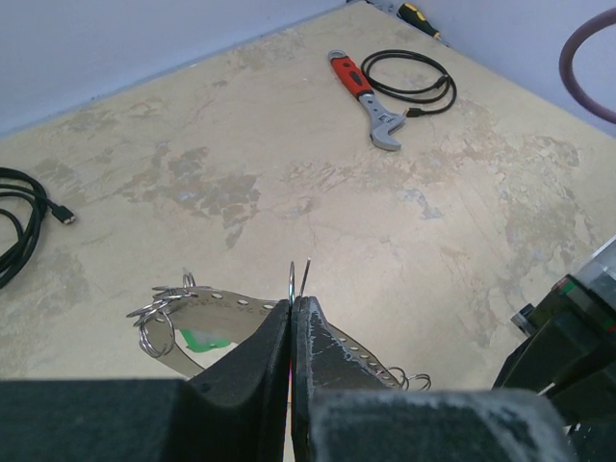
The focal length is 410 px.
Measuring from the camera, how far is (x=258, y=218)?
1.631 ft

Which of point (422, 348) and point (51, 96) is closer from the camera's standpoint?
point (422, 348)

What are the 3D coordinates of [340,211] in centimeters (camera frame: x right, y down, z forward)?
(4.0, -2.4, 51.0)

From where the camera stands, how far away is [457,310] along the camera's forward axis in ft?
1.429

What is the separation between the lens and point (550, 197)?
0.541 m

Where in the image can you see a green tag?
[200, 339]

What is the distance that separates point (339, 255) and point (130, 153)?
31.1cm

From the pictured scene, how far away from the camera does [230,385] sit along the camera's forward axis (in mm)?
73

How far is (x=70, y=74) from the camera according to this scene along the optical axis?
604 millimetres

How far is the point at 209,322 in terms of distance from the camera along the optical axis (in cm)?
15.0

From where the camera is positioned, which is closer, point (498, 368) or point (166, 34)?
point (498, 368)

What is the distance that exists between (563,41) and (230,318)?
759 millimetres

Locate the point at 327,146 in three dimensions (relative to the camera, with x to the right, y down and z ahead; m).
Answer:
(0.028, -0.118, 0.579)

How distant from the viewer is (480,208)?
52.4 cm

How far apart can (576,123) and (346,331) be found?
527mm

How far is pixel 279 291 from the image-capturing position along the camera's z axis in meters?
0.440

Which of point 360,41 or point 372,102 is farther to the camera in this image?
point 360,41

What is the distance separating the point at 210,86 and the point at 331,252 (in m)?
0.357
